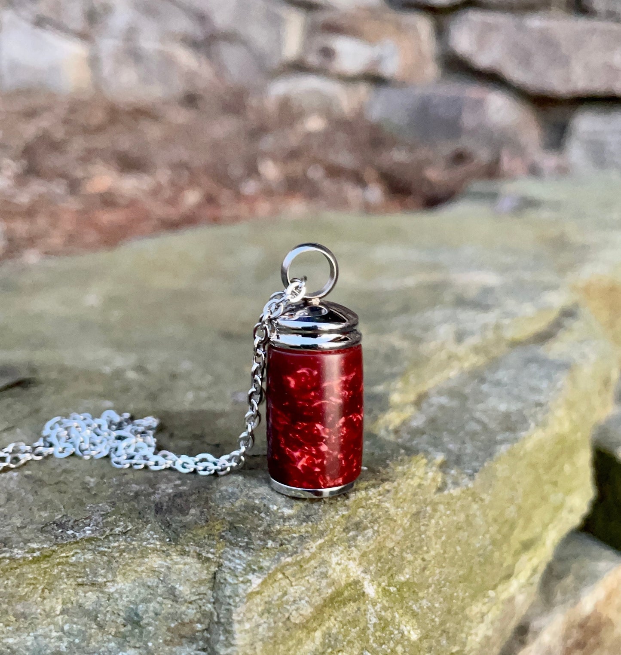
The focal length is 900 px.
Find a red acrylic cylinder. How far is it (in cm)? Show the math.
Position in the image: (314, 416)
Opposite edges: (313, 488), (316, 352)
Size in pixels = sqrt((316 - 313)^2 + (488 - 352)^2) = 136 px
Physical size ≈ 1.9 cm
Distance from the camera = focal length * physical size / size in pixels = 900 * 1.9 / 136 = 12.6 cm
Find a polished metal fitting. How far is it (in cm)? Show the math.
Position in the image: (315, 313)
Opposite edges: (307, 244), (319, 349)
Size in pixels = sqrt((319 - 307)^2 + (349 - 244)^2) = 106 px
Physical size ≈ 1.4 cm
Distance from the camera = focal length * physical size / size in pixels = 900 * 1.4 / 106 = 11.9 cm
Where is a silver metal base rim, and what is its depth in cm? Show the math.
Position in the image: (310, 492)
Opposite edges: (272, 488), (350, 491)
Size in pixels = sqrt((350 - 272)^2 + (491 - 488)^2) = 78 px
Physical size ≈ 1.1 cm
Distance from the camera = focal length * physical size / size in pixels = 900 * 1.1 / 78 = 12.7 cm
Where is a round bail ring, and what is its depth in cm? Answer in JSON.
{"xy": [311, 249], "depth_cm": 12.8}
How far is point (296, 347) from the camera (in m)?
0.122
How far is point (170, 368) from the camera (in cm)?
17.0
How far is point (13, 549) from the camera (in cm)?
11.5
